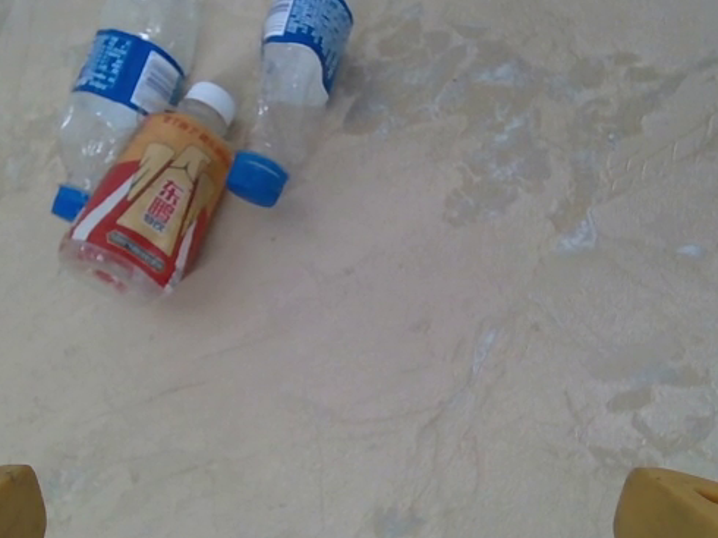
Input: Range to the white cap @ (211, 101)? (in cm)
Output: 33.4 cm.
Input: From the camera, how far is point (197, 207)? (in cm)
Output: 30.6 cm.
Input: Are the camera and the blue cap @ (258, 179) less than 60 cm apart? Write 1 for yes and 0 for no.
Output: 1
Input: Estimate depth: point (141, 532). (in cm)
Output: 29.4 cm.
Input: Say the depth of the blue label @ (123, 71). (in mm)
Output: 326 mm.
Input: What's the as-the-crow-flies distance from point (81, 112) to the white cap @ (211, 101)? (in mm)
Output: 76 mm.
